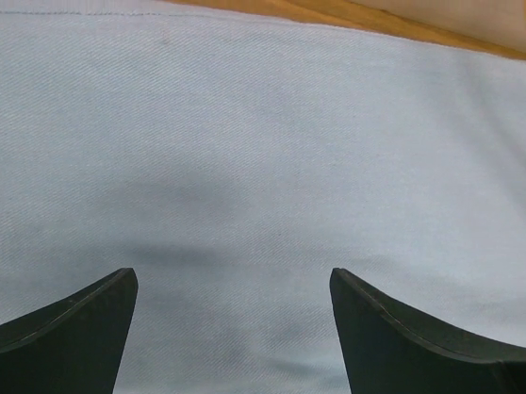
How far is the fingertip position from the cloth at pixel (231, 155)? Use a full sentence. The Euclidean distance from the gripper fingertips to the cloth at pixel (231, 155) is 9.1 cm.
